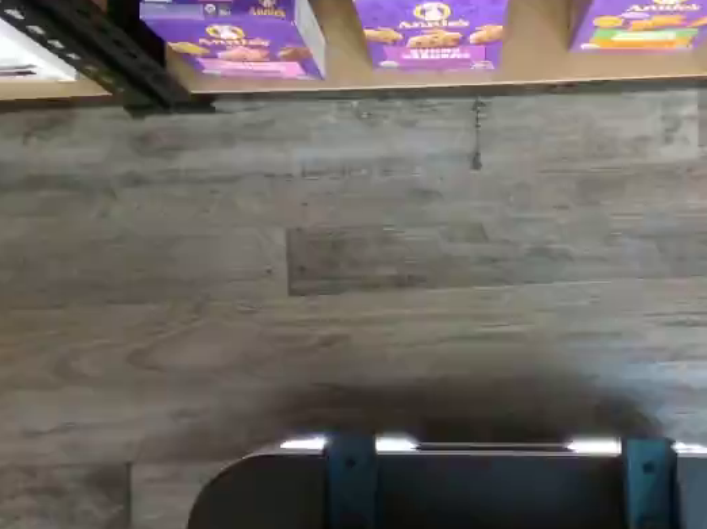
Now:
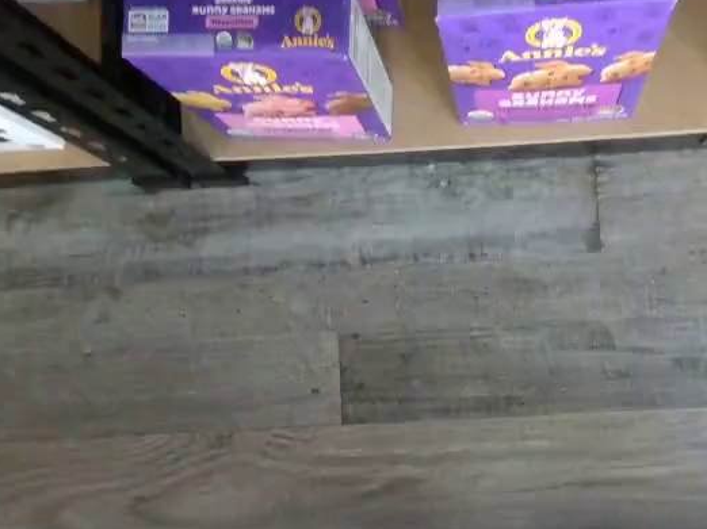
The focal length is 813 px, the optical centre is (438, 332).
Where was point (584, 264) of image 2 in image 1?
[468, 179]
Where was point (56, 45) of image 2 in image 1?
[98, 10]
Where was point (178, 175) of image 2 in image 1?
[162, 104]
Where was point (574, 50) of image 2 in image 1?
[448, 23]
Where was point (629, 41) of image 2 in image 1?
[483, 18]
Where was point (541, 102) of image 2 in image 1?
[430, 56]
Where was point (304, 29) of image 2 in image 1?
[264, 3]
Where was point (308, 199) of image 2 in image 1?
[261, 126]
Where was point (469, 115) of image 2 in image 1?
[381, 64]
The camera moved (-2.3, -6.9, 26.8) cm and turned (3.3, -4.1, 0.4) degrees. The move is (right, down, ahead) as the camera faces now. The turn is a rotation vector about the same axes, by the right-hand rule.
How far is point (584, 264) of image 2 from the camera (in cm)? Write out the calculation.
Match in image 1: (468, 179)
Lens distortion: small
Without the rotation = (468, 179) rotated by (-3.3, 4.1, -0.4) degrees = (525, 226)
Shift in x = 525 - 584 = -59 px
Pixels from centre = 525 - 438 = 87 px
Depth = (focal length * move right - pixels from centre * move ahead) / shift = (813 * (-2.3) - 87 * 26.8) / (-59) = (-1869.9 - 2331.6) / (-59) = -4201.5 / (-59) = 71.2 cm
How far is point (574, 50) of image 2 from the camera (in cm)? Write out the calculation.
Match in image 1: (448, 23)
Lens distortion: small
Without the rotation = (448, 23) rotated by (-3.3, 4.1, -0.4) degrees = (504, 74)
Shift in x = 504 - 574 = -70 px
Pixels from centre = 504 - 438 = 66 px
Depth = (focal length * move right - pixels from centre * move ahead) / shift = (813 * (-2.3) - 66 * 26.8) / (-70) = (-1869.9 - 1768.8) / (-70) = -3638.7 / (-70) = 52.0 cm
